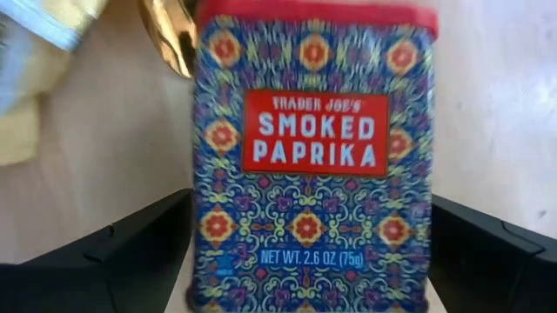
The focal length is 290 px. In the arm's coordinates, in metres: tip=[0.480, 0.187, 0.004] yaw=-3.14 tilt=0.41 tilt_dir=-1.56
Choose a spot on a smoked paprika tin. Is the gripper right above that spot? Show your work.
Smoked paprika tin: at (312, 149)
Going straight down, the gripper lands at: (305, 203)
Offset right in the image ≈ -0.002 m
Offset up in the image ≈ 0.018 m
Image right, in the arm's axes = (cos(yaw), sin(yaw)) = (cos(-3.14), sin(-3.14)) = (-1.000, -0.002)
Image up, in the arm's axes = (-sin(yaw), cos(yaw)) = (0.002, -1.000)
Move = offset right × image right + offset up × image up = -0.002 × (-1.000, -0.002) + 0.018 × (0.002, -1.000) = (0.002, -0.018) m
Target = tip + move = (0.480, 0.187) + (0.002, -0.018) = (0.482, 0.169) m
Distance to move = √(0.002² + (-0.018)²) = 0.018 m
Lined up (within 0.02 m)? 0.018 < 0.02, so yes
